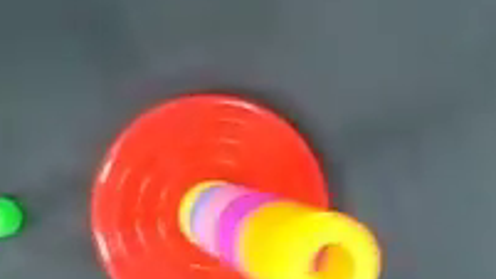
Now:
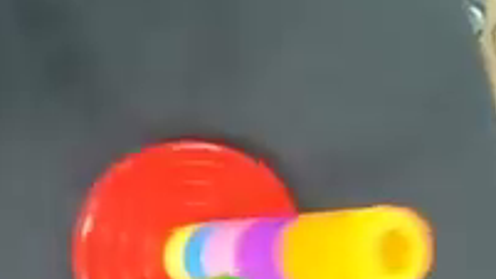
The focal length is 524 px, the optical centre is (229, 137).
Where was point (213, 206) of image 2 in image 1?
[236, 163]
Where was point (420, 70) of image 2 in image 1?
[468, 24]
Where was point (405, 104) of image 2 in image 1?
[450, 61]
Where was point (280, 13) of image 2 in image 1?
out of view
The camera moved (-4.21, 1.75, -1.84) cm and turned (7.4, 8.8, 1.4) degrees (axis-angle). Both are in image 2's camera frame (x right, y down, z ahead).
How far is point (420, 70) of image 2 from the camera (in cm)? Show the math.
Match in image 1: (468, 24)
Lens distortion: too large to triangulate
Depth by eye ≈ 49.0 cm
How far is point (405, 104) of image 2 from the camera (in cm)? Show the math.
Match in image 1: (450, 61)
Lens distortion: too large to triangulate
Depth by eye ≈ 47.5 cm
